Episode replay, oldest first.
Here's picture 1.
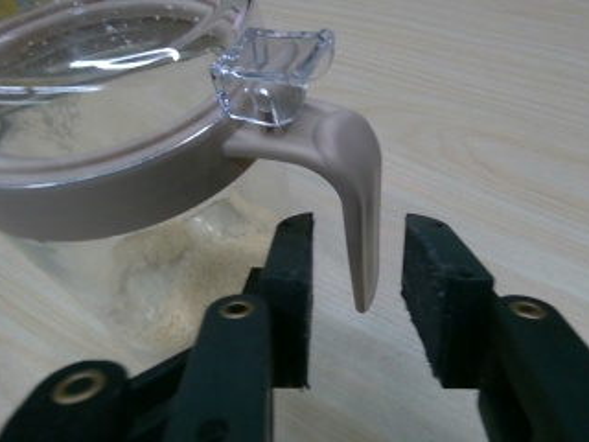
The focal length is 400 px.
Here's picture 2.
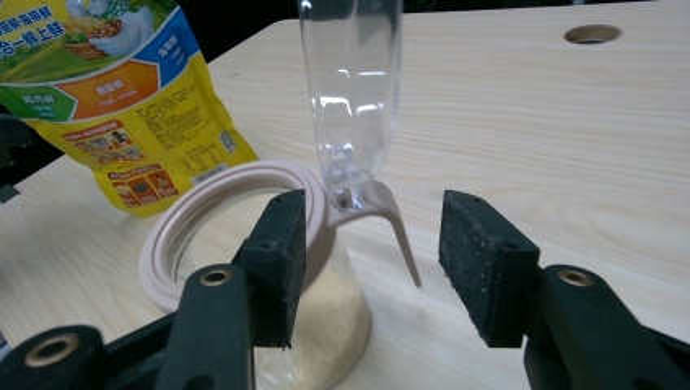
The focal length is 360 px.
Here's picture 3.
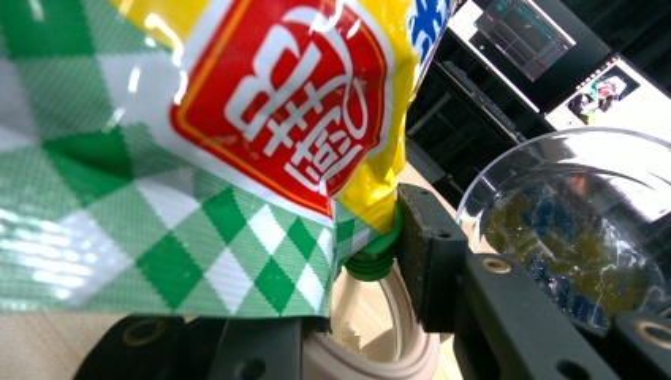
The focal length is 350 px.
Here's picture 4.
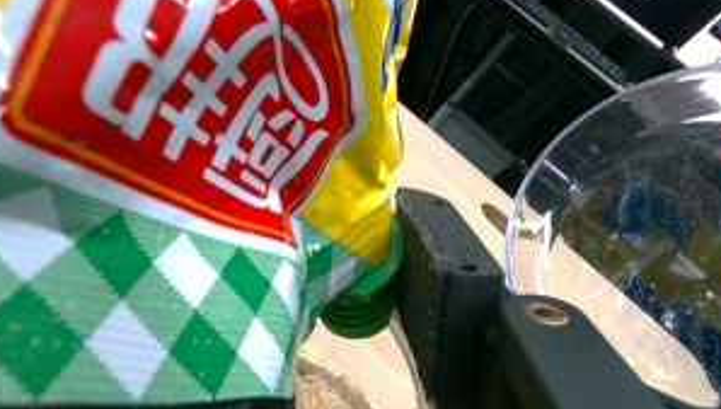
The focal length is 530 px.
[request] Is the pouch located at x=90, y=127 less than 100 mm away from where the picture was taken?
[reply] yes
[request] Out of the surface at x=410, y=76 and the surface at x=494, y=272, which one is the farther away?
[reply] surface at x=410, y=76
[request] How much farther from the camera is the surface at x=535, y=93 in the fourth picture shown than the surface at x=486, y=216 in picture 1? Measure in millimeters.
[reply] 1852
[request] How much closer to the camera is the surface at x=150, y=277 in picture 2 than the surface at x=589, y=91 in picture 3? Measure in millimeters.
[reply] 1377
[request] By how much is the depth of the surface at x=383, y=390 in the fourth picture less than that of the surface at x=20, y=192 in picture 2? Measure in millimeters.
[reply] 181
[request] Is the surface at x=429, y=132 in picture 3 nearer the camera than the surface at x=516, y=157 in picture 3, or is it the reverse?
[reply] surface at x=516, y=157 in picture 3
